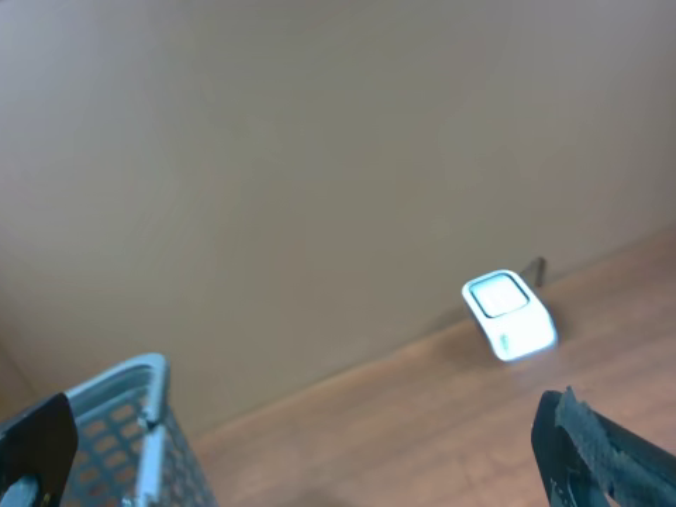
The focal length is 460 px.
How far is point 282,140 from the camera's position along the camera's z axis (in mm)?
725

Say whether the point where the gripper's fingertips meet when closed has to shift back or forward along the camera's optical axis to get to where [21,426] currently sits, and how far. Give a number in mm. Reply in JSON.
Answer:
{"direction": "back", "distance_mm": 21}

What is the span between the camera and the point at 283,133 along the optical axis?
72.2 centimetres

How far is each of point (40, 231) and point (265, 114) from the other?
1.357ft

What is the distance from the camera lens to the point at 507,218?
0.809 metres

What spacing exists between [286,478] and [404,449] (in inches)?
7.03

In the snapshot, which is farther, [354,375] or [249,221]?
[354,375]

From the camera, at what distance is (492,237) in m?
0.814

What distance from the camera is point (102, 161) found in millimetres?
695

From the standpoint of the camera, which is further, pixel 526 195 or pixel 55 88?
pixel 526 195

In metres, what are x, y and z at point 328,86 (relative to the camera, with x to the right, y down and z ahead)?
(-0.015, -0.260, 0.713)

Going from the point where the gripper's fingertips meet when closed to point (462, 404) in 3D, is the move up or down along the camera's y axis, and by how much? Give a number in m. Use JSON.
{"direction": "down", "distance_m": 0.178}

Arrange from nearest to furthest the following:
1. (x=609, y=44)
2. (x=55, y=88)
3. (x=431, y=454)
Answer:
1. (x=431, y=454)
2. (x=55, y=88)
3. (x=609, y=44)

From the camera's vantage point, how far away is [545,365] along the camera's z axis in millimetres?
660

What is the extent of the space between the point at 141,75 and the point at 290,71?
227 millimetres

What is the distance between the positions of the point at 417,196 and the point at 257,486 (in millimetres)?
519

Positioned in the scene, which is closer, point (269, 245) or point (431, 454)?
point (431, 454)

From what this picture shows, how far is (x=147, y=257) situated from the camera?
0.743 metres

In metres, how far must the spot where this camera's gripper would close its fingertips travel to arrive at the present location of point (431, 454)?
0.560

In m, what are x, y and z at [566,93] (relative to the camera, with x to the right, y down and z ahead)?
(0.370, -0.260, 0.764)

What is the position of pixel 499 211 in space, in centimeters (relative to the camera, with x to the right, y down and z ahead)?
(27.5, -7.1, 80.4)

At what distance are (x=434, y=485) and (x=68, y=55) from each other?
778 millimetres

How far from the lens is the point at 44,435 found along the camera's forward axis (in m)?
0.080

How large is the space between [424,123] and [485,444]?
48.0cm

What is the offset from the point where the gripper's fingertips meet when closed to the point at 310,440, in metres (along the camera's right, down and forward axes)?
(-0.036, 0.258, 0.615)

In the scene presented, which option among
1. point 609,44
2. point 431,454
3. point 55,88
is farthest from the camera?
point 609,44

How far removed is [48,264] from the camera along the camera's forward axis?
2.376 ft
